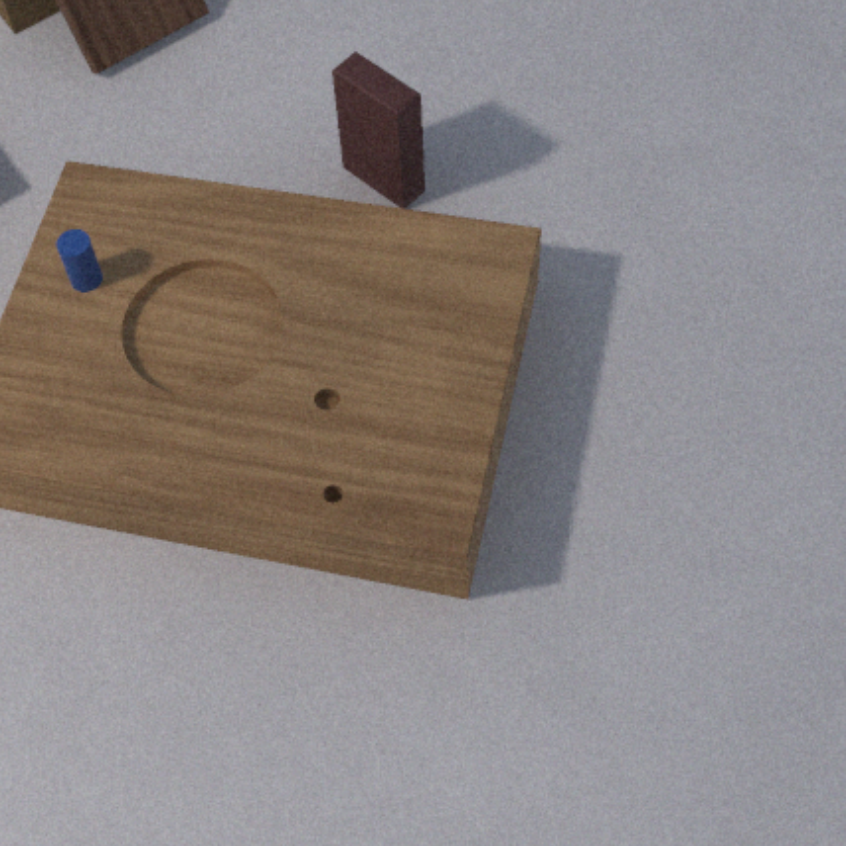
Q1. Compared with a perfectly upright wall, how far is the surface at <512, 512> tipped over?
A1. 90 degrees

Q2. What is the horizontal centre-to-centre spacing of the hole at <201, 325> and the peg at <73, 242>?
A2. 0.045 metres

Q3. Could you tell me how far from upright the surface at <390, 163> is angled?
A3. 0 degrees

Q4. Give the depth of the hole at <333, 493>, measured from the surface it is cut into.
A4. 0.008 metres

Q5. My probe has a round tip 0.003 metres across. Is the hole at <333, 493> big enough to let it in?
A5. yes

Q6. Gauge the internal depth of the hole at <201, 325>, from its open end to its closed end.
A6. 0.005 metres

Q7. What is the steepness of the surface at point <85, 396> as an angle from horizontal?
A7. 0 degrees

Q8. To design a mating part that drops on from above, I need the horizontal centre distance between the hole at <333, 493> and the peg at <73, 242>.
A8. 0.119 metres

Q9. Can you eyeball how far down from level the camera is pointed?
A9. 60 degrees

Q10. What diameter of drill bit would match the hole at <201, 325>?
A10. 0.053 metres

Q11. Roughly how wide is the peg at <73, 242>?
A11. 0.011 metres

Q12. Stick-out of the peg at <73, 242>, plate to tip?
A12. 0.020 metres

